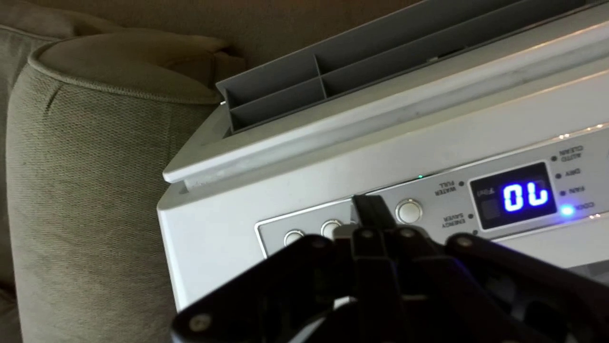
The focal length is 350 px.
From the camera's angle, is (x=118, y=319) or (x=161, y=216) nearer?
(x=161, y=216)

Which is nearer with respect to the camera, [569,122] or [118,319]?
[569,122]

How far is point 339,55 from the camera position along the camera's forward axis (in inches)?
10.67

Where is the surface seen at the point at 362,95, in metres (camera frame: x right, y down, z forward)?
(0.037, -0.051, 0.227)

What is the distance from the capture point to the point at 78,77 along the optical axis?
1.199ft

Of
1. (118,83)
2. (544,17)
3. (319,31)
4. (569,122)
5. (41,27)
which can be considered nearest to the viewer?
(569,122)

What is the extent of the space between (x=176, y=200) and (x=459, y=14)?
0.796 feet

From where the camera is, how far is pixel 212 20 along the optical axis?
100.6 cm

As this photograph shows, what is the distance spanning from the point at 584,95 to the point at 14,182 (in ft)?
1.778

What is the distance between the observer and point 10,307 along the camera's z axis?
0.739 metres

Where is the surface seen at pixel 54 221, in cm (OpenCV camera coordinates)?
(-29.3, 5.6, 40.5)

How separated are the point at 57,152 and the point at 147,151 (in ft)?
0.306

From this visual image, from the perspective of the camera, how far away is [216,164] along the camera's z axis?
0.790ft

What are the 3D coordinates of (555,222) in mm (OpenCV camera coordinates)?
(142, 27, 198)

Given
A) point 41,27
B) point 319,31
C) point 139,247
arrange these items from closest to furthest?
point 139,247
point 41,27
point 319,31

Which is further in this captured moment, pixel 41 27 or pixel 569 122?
pixel 41 27

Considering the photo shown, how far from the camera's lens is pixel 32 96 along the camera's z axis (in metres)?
0.373

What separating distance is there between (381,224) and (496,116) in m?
0.108

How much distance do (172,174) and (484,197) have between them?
0.673 ft

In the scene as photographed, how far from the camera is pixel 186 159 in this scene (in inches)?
10.19

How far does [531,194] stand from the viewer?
0.198m

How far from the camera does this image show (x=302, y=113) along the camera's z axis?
0.797 feet

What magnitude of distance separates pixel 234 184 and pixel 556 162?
19.3 cm
